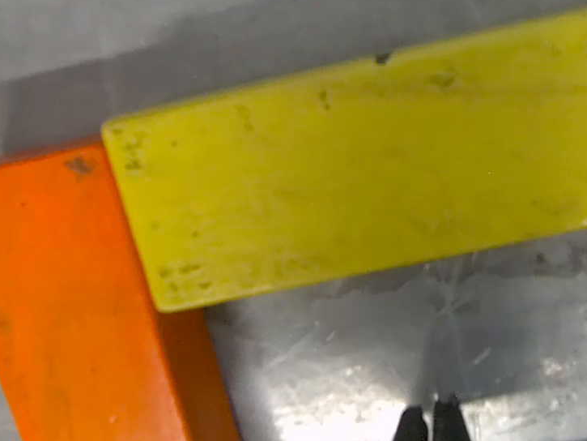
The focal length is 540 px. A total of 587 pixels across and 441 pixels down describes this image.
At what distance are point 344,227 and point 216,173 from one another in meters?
0.020

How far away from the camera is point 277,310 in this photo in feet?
0.355

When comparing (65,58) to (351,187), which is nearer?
(351,187)

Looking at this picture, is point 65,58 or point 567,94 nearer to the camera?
point 567,94

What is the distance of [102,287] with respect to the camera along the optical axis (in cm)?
9.8

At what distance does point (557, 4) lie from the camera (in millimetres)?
77

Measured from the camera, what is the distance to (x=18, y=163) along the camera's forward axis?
0.312 feet

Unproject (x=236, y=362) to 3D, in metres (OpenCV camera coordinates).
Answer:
(-0.009, 0.024, 0.114)

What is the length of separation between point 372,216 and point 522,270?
0.032 metres

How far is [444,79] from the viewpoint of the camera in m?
0.072

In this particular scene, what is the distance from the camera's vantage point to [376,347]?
106 millimetres

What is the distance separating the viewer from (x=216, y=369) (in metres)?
0.112

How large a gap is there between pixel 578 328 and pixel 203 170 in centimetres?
7.0

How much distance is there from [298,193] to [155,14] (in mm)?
39

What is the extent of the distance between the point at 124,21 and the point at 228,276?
0.144 ft

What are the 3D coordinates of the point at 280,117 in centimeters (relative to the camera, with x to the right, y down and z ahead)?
(-0.1, -1.4, 8.1)

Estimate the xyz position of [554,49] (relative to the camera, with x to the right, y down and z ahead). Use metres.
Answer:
(0.035, -0.021, 0.067)

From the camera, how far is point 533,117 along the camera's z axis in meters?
0.071

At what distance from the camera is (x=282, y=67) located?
0.093 metres

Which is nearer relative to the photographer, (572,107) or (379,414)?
(572,107)

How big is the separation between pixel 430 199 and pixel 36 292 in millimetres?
64
